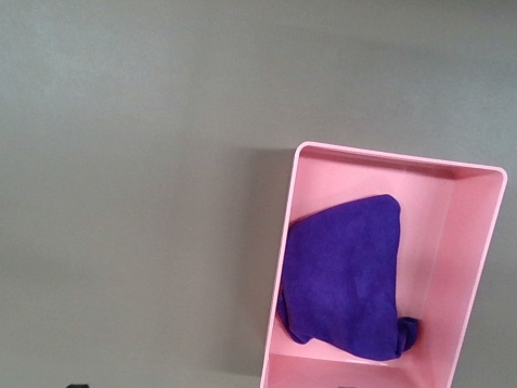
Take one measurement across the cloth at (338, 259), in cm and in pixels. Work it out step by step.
Actual size ≈ 21.0 cm
Edges: (330, 207), (354, 355)
Size in pixels = √((354 - 330)² + (355 - 207)²) = 150 px
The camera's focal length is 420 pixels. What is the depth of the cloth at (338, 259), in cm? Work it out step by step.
Depth = focal length × actual size / size in pixels = 420 × 21.0 / 150 = 58.8 cm
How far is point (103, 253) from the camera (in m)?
0.590
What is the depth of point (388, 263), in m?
0.571
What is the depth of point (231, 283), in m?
0.602
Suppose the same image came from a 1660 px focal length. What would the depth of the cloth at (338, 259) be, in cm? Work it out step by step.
Depth = focal length × actual size / size in pixels = 1660 × 21.0 / 150 = 232.4 cm
